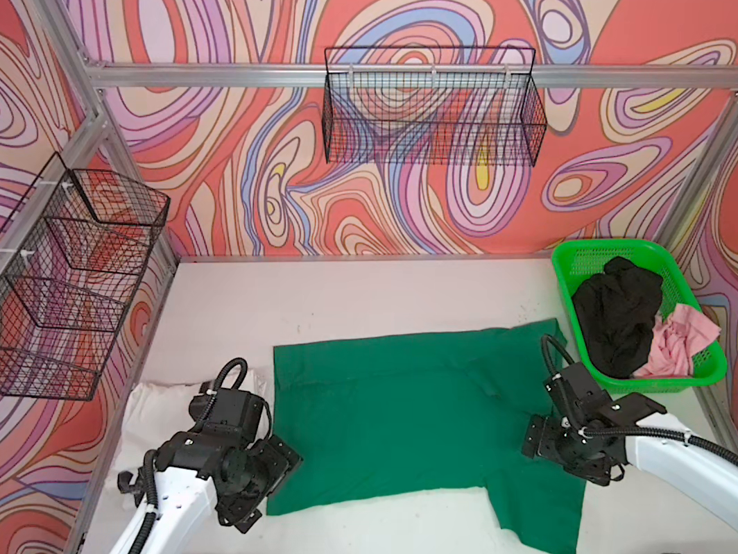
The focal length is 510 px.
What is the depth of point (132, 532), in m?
0.481
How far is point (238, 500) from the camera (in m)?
0.717
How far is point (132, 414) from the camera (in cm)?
90.6
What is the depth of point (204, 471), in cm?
54.4
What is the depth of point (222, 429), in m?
0.637
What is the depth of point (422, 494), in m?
0.871
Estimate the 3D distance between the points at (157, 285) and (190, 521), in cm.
84.7
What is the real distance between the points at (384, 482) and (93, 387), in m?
0.475
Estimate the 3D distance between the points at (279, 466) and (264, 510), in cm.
17.2
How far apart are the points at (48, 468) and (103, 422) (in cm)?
17.1
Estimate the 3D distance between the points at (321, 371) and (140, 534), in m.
0.563
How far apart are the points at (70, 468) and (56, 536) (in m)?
0.109
